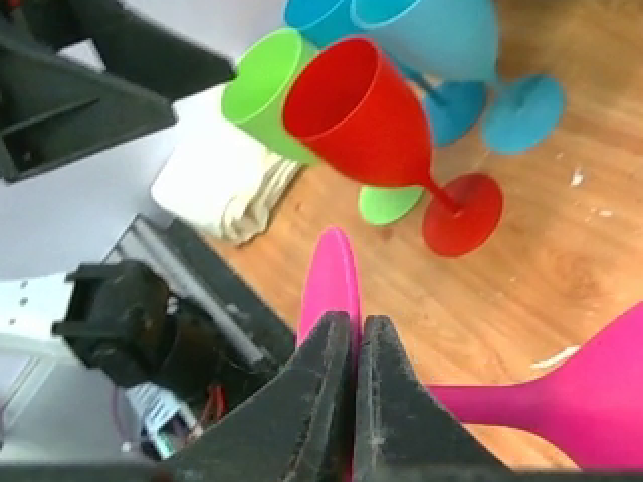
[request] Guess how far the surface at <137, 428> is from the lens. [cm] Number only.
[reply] 76.4
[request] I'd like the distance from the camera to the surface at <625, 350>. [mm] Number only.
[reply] 175
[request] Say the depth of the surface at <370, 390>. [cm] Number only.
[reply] 10.2
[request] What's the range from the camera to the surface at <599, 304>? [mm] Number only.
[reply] 490
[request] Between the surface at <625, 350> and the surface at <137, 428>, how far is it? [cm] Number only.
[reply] 65.6
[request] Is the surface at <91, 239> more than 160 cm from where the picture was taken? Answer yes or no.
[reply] no
